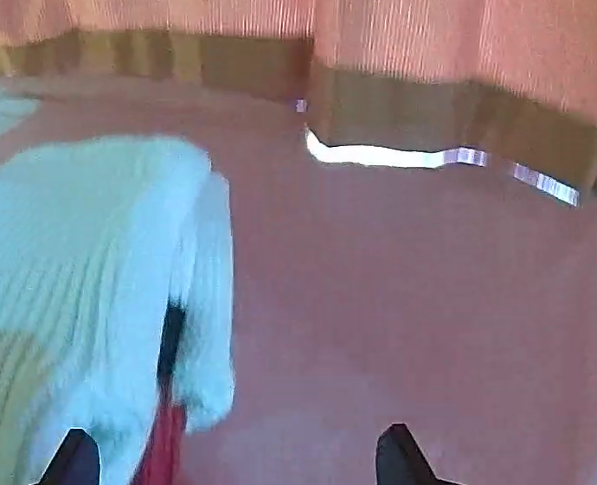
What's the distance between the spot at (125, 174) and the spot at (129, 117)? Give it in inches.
roughly 9.3 in
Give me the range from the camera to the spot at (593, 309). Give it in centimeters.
roughly 31.7 cm
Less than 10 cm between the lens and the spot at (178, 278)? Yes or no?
no
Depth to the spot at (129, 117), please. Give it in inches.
roughly 18.6 in
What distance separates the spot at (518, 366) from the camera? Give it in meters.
roughly 0.273 m
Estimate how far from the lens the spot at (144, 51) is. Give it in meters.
roughly 0.483 m
